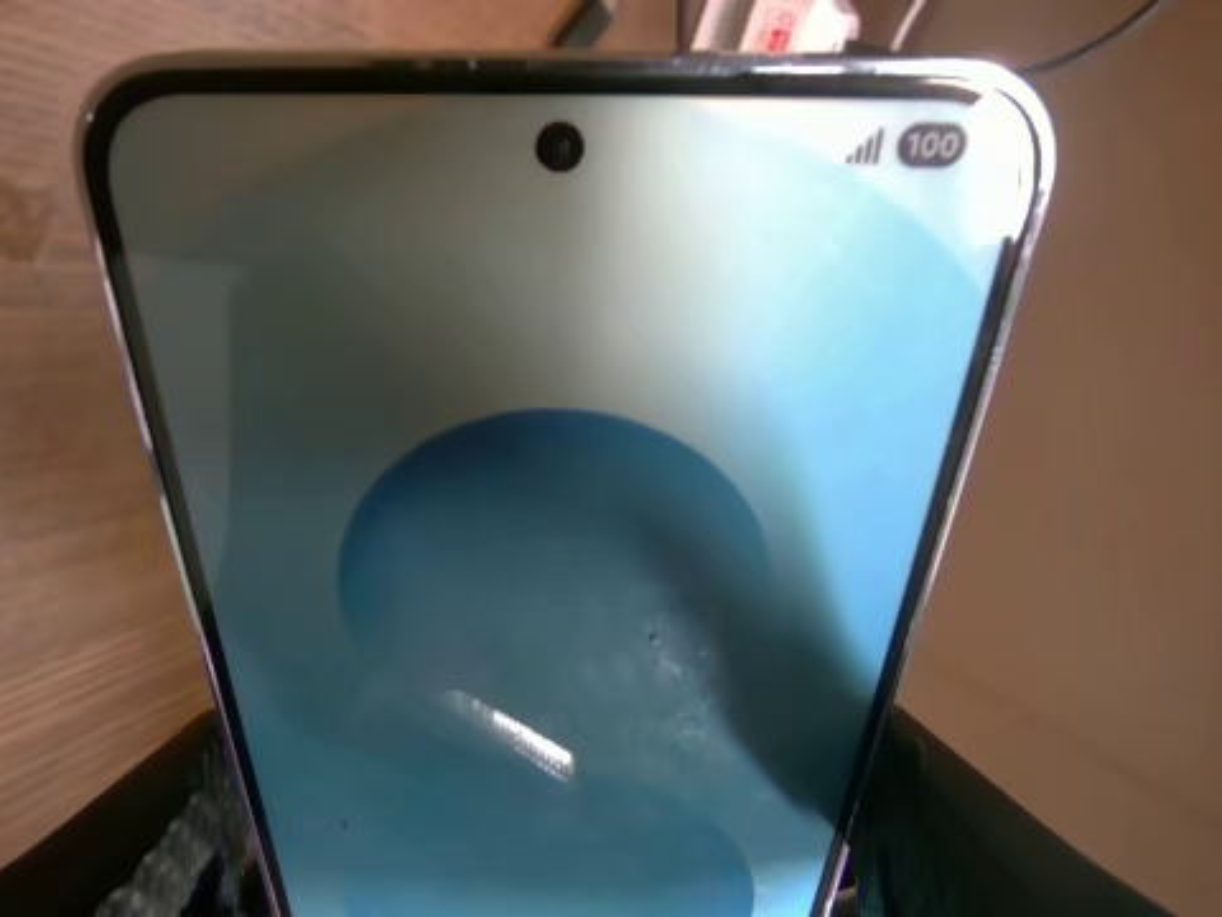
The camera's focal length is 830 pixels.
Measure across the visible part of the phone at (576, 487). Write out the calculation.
Real size: about 7.7 cm
Endpoints: (161, 487), (958, 487)
Apparent size = 958 - 161 = 797 px
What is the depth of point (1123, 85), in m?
0.684
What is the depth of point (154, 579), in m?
0.254
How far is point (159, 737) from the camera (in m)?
0.302
